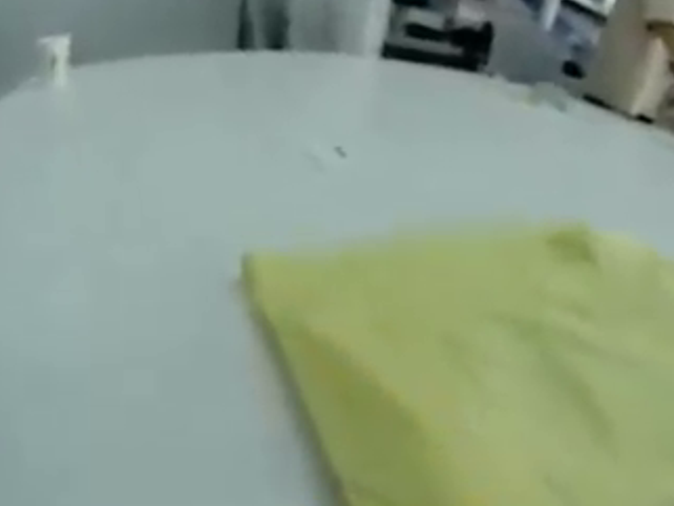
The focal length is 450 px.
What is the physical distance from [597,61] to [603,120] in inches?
21.24

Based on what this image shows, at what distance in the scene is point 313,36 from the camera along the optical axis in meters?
1.14

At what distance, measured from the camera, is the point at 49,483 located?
0.441 feet

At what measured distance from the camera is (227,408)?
179mm

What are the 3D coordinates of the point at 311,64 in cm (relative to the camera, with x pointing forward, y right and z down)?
(84.2, -6.0, -38.1)

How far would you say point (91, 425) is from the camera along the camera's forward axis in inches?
6.34

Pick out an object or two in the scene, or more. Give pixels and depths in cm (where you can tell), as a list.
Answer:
- white cup [51, 49]
- white table [36, 360]: 18.5 cm
- yellow garment [530, 389]: 19.6 cm

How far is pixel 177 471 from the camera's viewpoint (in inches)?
5.91

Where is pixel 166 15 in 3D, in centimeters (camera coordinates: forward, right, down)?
(204.3, -94.3, -130.8)

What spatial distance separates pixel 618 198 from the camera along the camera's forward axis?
1.610ft

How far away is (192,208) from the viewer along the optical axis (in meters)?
0.32

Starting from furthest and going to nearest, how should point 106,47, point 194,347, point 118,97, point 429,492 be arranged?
point 106,47, point 118,97, point 194,347, point 429,492

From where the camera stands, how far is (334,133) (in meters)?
0.48

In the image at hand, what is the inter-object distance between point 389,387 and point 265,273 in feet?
0.33

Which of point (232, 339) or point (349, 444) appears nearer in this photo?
point (349, 444)

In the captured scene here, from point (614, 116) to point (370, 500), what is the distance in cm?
151.1

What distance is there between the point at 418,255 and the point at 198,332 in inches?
5.81

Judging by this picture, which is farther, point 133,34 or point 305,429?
point 133,34
